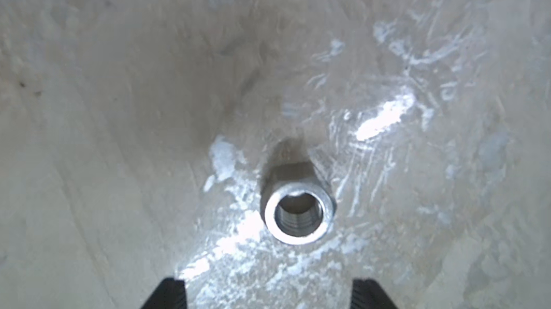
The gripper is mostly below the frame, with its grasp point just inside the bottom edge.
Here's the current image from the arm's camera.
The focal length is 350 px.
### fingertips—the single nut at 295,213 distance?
I'd put it at 1.5 in.

